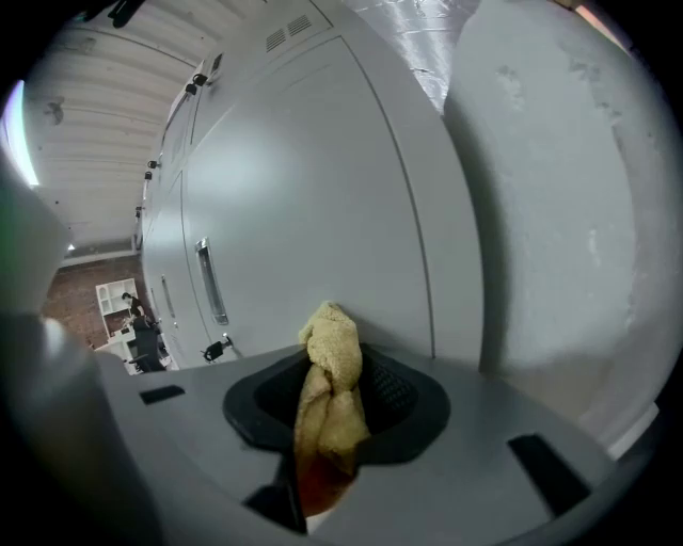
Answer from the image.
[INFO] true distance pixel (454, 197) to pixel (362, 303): 81 millimeters.
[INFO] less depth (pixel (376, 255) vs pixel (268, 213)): Pixel (376, 255).
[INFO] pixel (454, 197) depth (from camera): 72 millimeters.
